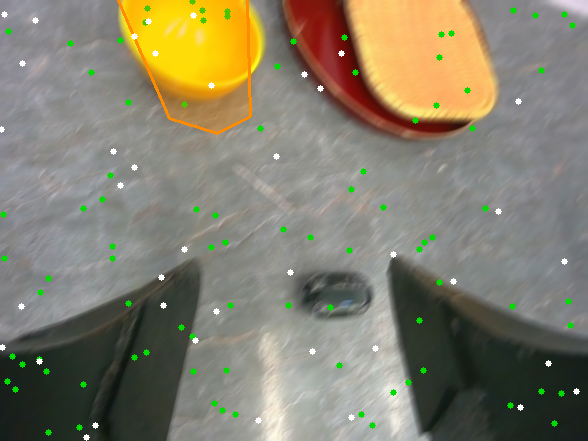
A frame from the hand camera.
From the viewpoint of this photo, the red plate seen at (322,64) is 39.8 cm away.
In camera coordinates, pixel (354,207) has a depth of 37.2 cm.
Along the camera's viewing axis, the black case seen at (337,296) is 31.1 cm out.
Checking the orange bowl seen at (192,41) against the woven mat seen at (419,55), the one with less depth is the orange bowl.
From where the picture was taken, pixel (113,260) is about 27.5 cm away.
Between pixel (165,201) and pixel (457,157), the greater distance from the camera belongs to pixel (457,157).
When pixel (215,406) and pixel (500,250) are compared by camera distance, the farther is pixel (500,250).
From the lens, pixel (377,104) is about 40.6 cm away.
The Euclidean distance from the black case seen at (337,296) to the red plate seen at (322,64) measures 25.4 cm.
